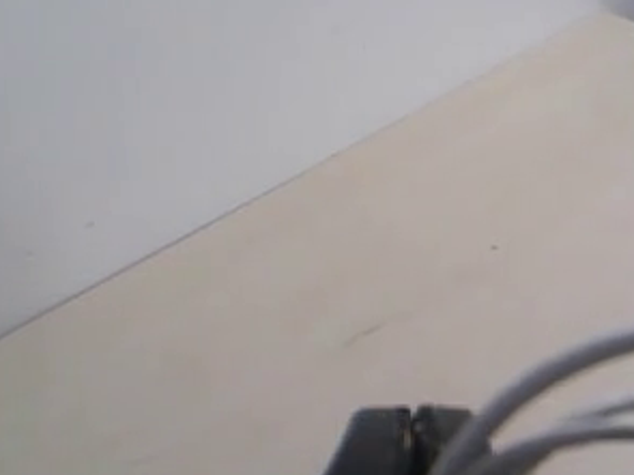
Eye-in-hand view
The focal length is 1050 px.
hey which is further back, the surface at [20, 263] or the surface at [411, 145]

the surface at [411, 145]

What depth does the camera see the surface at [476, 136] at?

about 777 millimetres

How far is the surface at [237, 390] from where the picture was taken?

about 574 millimetres

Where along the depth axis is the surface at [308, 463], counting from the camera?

about 534 millimetres

